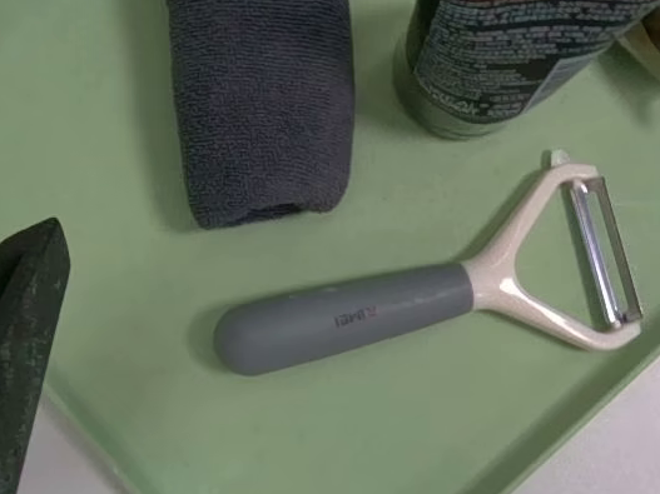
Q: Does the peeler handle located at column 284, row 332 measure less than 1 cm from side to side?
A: No.
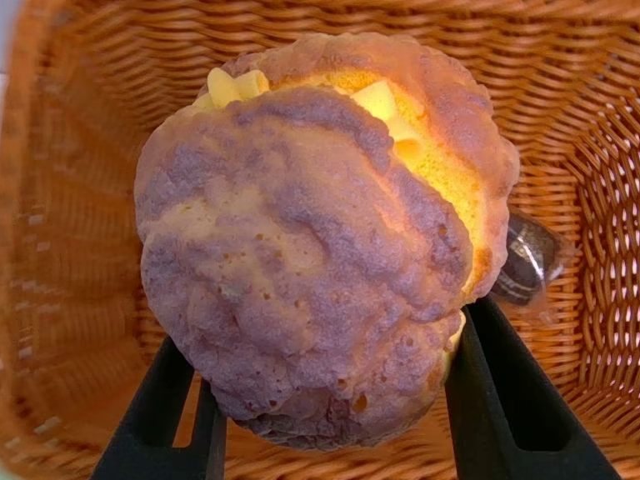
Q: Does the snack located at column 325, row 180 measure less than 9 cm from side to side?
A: Yes.
